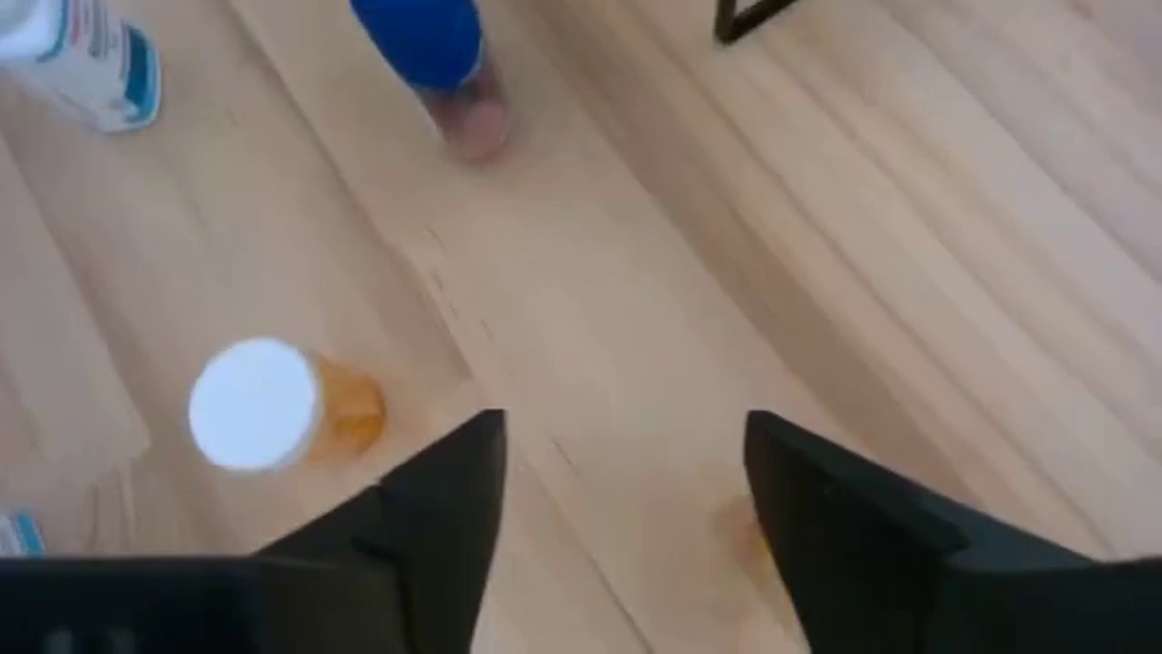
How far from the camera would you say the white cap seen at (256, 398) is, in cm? Around 19.5 cm
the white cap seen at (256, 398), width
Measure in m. Around 0.046 m
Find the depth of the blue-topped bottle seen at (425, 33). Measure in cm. Around 19.7 cm
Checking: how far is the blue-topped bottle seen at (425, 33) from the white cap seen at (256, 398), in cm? Around 13.5 cm
